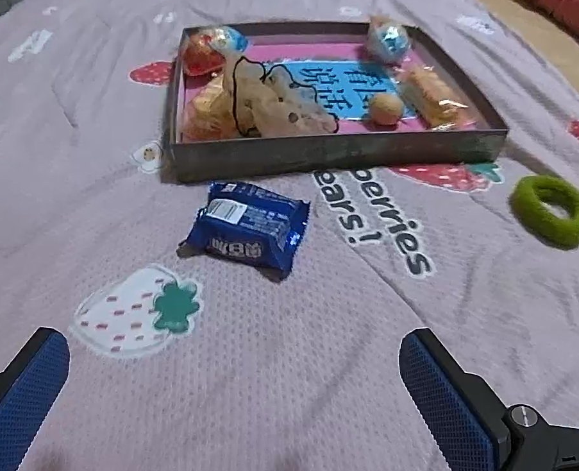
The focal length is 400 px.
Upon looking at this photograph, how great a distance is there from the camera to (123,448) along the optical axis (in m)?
0.162

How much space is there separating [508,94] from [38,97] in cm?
54.6

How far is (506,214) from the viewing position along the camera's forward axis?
281mm

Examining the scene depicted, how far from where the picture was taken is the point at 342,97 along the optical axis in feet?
1.234

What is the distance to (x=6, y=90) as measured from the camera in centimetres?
36.1

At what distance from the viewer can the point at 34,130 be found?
0.317m

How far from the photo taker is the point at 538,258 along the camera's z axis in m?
0.251

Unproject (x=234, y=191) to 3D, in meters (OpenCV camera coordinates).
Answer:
(-0.037, -0.030, 0.266)

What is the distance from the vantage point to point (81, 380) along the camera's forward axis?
18.2 cm

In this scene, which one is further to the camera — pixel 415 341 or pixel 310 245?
pixel 310 245

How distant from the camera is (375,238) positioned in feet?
0.870

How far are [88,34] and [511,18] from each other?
2.599 ft

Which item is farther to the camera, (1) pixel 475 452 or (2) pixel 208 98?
(2) pixel 208 98

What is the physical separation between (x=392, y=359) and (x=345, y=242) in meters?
0.087

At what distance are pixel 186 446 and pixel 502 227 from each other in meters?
0.257

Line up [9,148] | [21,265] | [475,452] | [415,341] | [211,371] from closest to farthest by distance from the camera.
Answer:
[475,452], [415,341], [211,371], [21,265], [9,148]

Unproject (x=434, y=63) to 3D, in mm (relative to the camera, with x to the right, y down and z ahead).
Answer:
(182, -205, 428)

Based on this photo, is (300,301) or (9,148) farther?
(9,148)

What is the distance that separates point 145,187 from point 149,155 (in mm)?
37

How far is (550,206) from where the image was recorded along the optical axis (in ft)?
0.961

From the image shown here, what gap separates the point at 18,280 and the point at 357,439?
0.226 metres

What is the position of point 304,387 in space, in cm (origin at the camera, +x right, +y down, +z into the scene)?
(0.9, 7.8, 19.4)

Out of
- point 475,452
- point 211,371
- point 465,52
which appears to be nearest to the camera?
point 475,452
